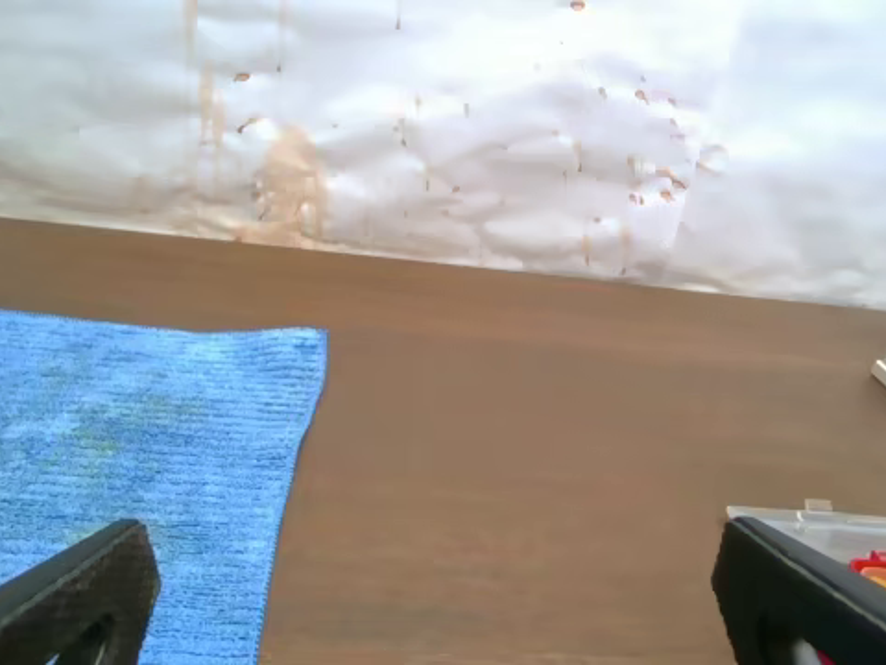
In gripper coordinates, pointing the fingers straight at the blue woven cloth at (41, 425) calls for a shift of 23.7 centimetres to the left and 13.0 centimetres down.
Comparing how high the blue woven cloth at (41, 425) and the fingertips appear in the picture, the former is higher.
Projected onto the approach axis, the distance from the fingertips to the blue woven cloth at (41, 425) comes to 20.3 centimetres.
